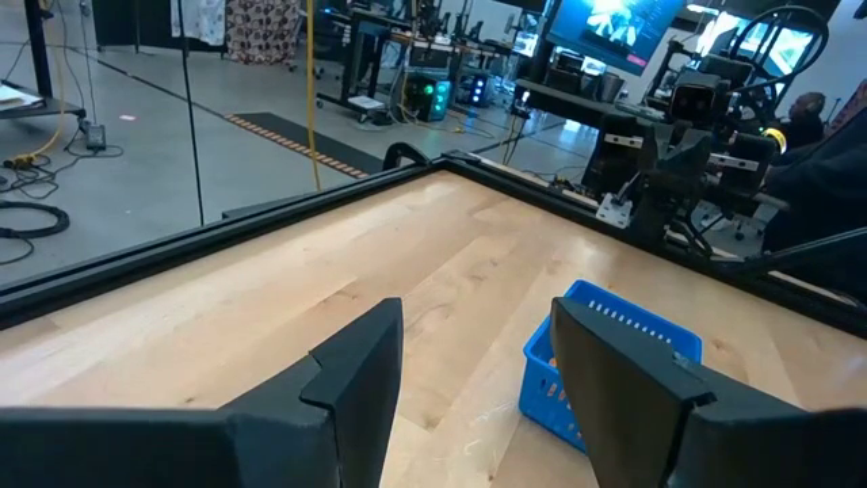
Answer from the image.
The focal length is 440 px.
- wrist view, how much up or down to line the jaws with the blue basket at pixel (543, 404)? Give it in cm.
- down by 14.7 centimetres
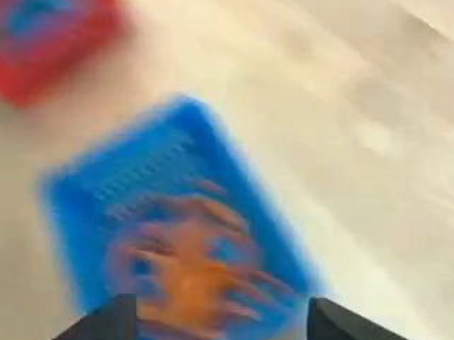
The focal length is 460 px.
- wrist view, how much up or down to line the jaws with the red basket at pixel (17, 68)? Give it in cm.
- up by 5.4 centimetres
